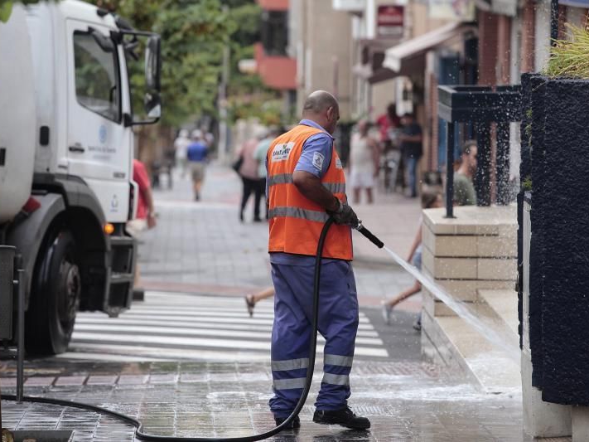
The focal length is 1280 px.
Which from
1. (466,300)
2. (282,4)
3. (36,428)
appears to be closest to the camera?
(36,428)

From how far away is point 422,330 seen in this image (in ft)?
35.7

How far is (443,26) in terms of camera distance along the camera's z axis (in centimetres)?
3048

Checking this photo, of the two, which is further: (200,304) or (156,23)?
(156,23)

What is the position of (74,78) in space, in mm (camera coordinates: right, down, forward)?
(-1778, -1154, 10423)

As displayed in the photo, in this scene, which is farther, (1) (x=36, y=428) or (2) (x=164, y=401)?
(2) (x=164, y=401)

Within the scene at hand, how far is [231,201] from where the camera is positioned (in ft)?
120

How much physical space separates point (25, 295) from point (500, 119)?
398 cm

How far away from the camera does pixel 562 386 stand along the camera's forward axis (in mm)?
5353

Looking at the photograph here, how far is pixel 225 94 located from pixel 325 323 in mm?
69992

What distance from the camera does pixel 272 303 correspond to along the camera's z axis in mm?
15214

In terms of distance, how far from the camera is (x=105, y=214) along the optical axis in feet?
37.4

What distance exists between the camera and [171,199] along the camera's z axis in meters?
37.6

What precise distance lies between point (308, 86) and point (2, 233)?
46.8 m

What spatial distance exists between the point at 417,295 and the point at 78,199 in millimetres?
6563

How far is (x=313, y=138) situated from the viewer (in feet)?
20.6

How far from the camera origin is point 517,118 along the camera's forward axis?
9953 millimetres

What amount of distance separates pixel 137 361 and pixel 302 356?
3.91 metres

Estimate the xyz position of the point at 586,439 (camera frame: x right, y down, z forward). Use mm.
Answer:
(1237, 928, 5442)

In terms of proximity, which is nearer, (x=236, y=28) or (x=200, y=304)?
(x=200, y=304)

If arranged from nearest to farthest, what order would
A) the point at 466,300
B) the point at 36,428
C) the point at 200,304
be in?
the point at 36,428 → the point at 466,300 → the point at 200,304

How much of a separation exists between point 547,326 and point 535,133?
81 centimetres

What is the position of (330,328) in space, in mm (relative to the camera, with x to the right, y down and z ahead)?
(176, 533, 6354)
